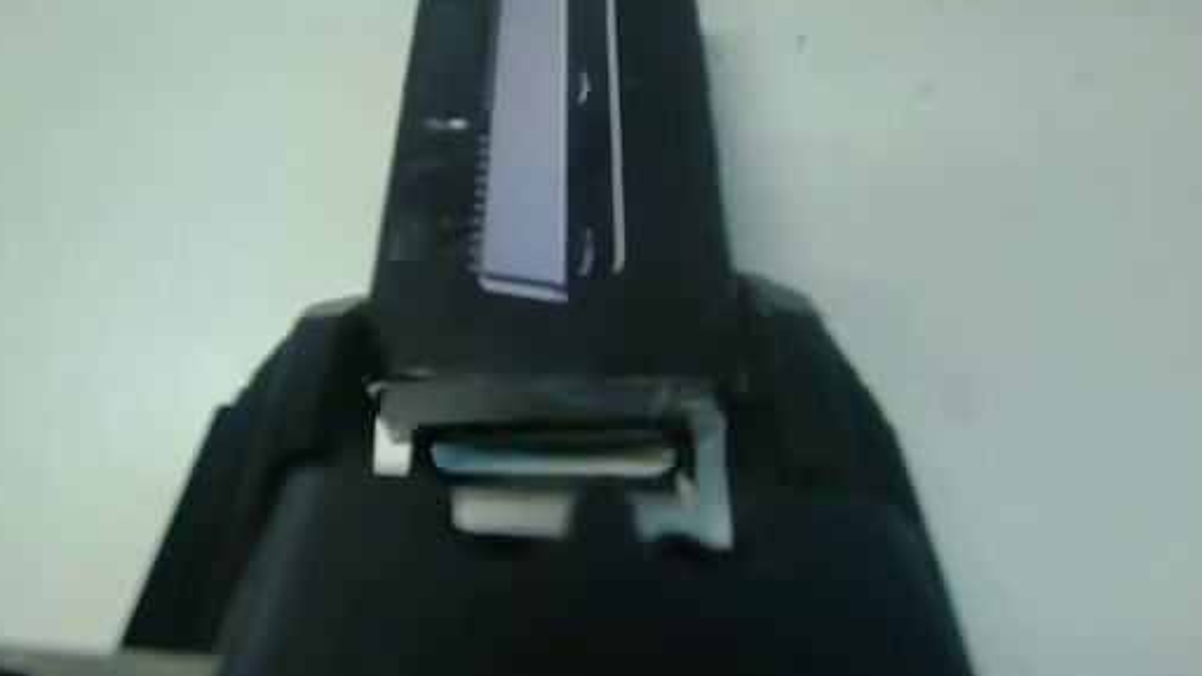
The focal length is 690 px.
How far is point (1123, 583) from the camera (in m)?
0.128
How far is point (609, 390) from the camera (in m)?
0.098
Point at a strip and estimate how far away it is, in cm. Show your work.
Location: (531, 118)
Endpoints: (489, 114), (567, 116)
Apparent size = sqrt((567 - 489)^2 + (116 - 114)^2) = 78 px
Actual size ≈ 1.4 cm
Distance = focal length * actual size / apparent size = 690 * 1.4 / 78 = 12.4 cm
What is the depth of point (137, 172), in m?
0.175
